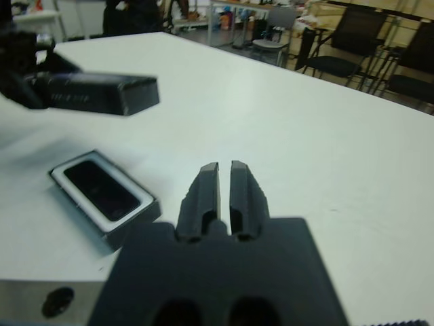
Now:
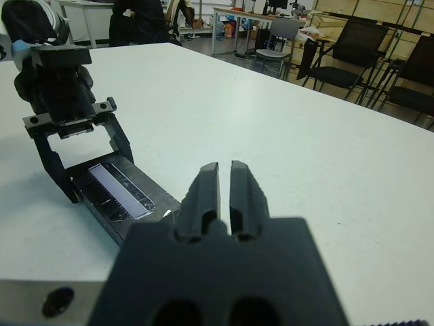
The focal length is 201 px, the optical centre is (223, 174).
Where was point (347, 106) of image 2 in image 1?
[348, 93]
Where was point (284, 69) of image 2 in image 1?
[282, 60]
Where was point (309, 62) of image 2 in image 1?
[307, 52]
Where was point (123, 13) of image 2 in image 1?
[116, 7]
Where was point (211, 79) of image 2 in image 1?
[208, 69]
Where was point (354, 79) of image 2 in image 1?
[353, 68]
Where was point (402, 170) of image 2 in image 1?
[406, 155]
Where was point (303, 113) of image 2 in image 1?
[303, 100]
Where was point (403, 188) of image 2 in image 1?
[407, 174]
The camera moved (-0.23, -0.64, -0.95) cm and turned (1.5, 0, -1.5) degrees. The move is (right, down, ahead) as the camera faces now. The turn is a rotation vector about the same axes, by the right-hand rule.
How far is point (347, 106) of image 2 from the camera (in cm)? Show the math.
Same point in image 1: (348, 93)
Lens distortion: small
With the camera's turn undone = (348, 93) rotated by (-1.5, 0, 1.5) degrees = (349, 102)
Parallax in y = 102 - 106 = -4 px, too small to triangulate
Depth by eye: about 48.5 cm
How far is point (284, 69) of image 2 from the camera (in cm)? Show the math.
Same point in image 1: (282, 60)
Lens distortion: small
With the camera's turn undone = (282, 60) rotated by (-1.5, 0, 1.5) degrees = (284, 68)
Parallax in y = 68 - 69 = -1 px, too small to triangulate
Depth by eye: about 263.2 cm
